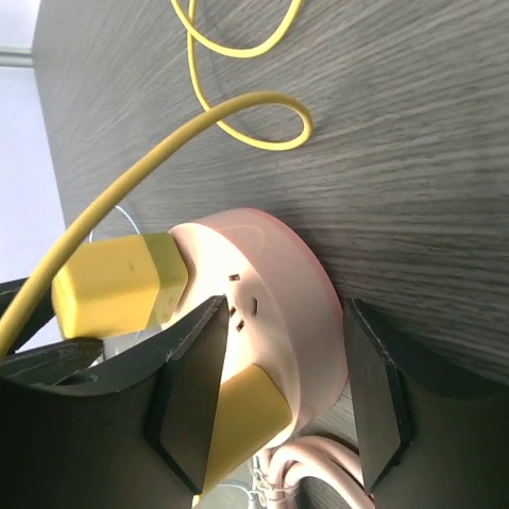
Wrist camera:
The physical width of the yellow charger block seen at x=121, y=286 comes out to 2.0 inches.
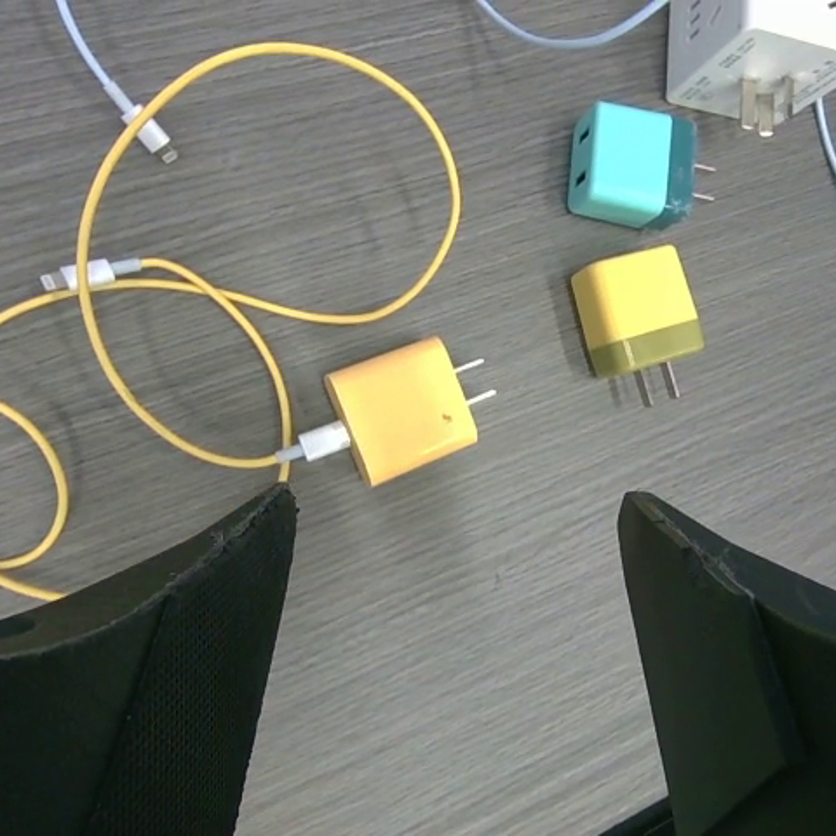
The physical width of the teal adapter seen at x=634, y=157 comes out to 1.9 inches.
